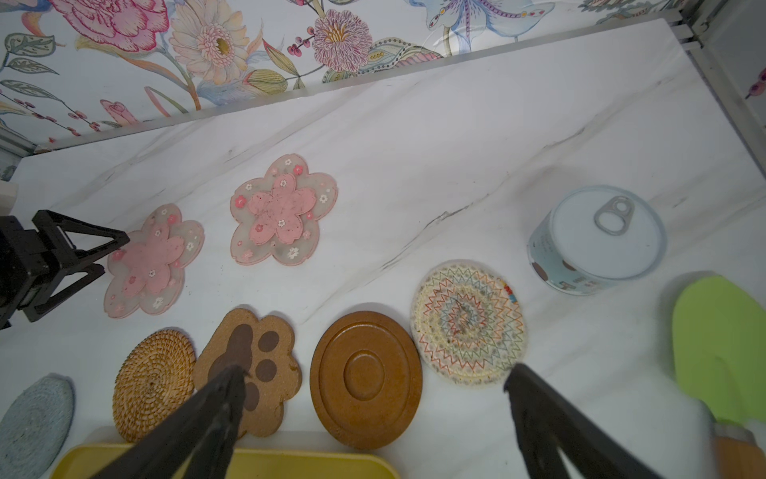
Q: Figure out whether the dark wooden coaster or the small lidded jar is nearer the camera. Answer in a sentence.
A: In the comparison between the small lidded jar and the dark wooden coaster, the closer to the camera is the small lidded jar.
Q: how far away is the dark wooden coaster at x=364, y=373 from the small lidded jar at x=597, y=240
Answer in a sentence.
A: The small lidded jar and the dark wooden coaster sit about 22.4 cm from each other.
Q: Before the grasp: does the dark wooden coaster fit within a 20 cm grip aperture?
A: Yes.
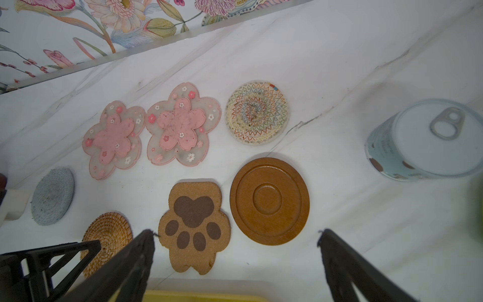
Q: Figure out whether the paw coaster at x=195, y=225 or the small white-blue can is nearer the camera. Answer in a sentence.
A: In the comparison between the small white-blue can and the paw coaster at x=195, y=225, the closer to the camera is the small white-blue can.
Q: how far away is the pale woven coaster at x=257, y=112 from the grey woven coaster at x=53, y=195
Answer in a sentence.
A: The grey woven coaster at x=53, y=195 and the pale woven coaster at x=257, y=112 sit about 43.4 cm from each other.
